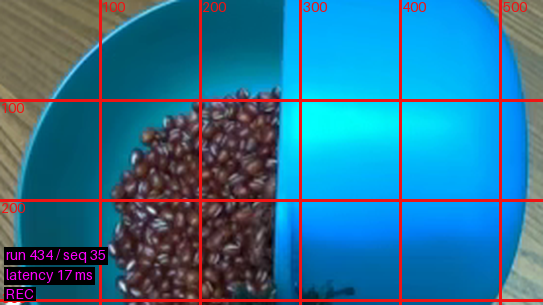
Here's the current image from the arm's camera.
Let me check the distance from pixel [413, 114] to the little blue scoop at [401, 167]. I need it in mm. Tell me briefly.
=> roughly 8 mm
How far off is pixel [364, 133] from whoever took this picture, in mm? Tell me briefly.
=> It's about 88 mm away.
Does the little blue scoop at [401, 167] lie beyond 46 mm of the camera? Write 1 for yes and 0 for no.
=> 1
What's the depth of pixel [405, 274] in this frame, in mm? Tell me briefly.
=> The depth is 94 mm.
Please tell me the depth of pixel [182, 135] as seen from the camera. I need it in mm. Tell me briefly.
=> Roughly 303 mm from the viewpoint.
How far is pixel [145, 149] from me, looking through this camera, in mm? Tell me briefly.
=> Roughly 305 mm from the viewpoint.
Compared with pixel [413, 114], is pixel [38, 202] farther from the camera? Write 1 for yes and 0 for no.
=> 1
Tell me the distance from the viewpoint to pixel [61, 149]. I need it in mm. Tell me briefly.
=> Its depth is about 262 mm.
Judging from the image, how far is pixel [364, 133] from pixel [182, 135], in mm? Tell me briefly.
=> Straight line: 221 mm.
